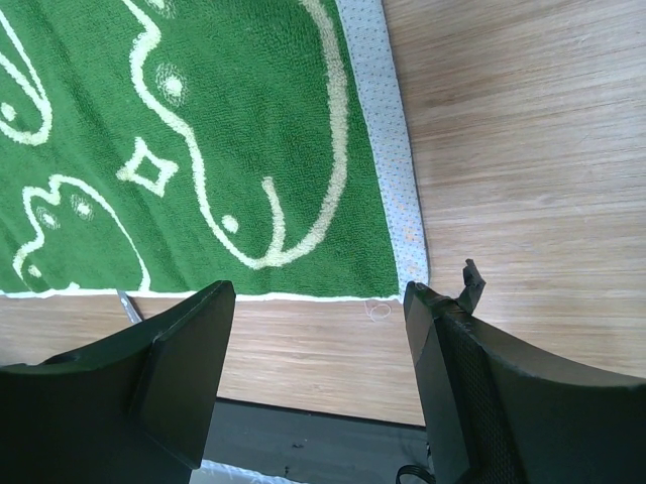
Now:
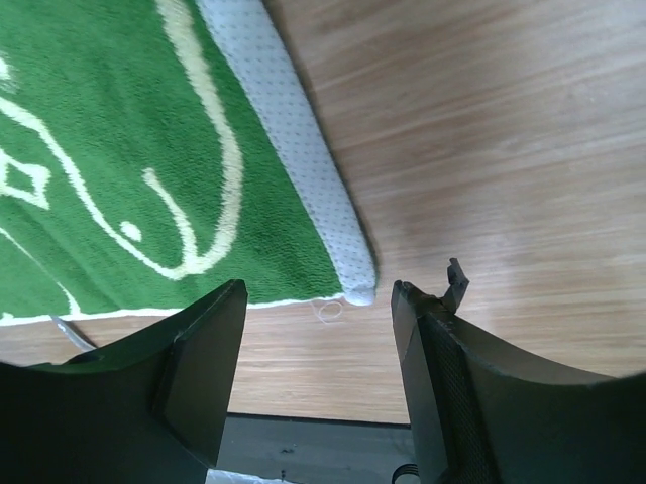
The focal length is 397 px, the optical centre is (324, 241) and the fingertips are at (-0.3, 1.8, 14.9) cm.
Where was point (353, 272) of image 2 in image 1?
[411, 278]
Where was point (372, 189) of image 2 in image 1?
[440, 216]
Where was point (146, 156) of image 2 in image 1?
[270, 167]
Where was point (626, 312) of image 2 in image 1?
[613, 335]
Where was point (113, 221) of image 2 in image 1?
[217, 213]
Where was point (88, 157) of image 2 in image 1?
[219, 161]
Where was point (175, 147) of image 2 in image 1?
[296, 164]
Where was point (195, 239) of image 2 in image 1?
[284, 237]
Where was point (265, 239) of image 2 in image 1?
[346, 244]
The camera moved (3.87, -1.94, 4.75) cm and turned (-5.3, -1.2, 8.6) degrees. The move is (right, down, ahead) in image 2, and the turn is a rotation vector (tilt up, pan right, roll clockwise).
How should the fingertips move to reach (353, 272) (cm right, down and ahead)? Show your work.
Match in image 1: (411, 278)
Lens distortion: small
Without the rotation = (411, 278) rotated by (5.3, 1.2, -8.6) degrees = (421, 227)
Disparity in x = 421 - 353 = 68 px
Pixels from centre = 421 - 324 = 97 px
Depth = (focal length * move right - pixels from centre * move ahead) / disparity = (397 * 3.87 - 97 * 4.75) / 68 = (1536.39 - 460.75) / 68 = 1075.64 / 68 = 15.8 cm
Right of the camera = (x - centre x) * depth / focal length = (353 - 324) * 15.8 / 397 = 1.2 cm
Down from the camera = (y - centre y) * depth / focal length = (272 - 241) * 15.8 / 397 = 1.2 cm
From the fingertips = (right, down, depth) - fingertips = (1.2, 1.2, 15.8) - (-0.3, 1.8, 14.9) = (1.5, -0.6, 0.9) cm
Would closing now pinch that exact spot? maybe
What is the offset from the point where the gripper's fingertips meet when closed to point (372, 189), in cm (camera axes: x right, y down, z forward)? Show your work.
Match in image 1: (440, 216)
Lens distortion: small
Without the rotation = (440, 216) rotated by (5.3, 1.2, -8.6) degrees = (443, 161)
Disparity in x = 443 - 372 = 71 px
Pixels from centre = 443 - 324 = 119 px
Depth = (focal length * move right - pixels from centre * move ahead) / disparity = (397 * 3.87 - 119 * 4.75) / 71 = (1536.39 - 565.25) / 71 = 971.14 / 71 = 13.7 cm
Right of the camera = (x - centre x) * depth / focal length = (372 - 324) * 13.7 / 397 = 1.7 cm
Down from the camera = (y - centre y) * depth / focal length = (189 - 241) * 13.7 / 397 = -1.8 cm
From the fingertips = (right, down, depth) - fingertips = (1.7, -1.8, 13.7) - (-0.3, 1.8, 14.9) = (2.0, -3.6, -1.2) cm
Would closing now pinch that exact spot? no
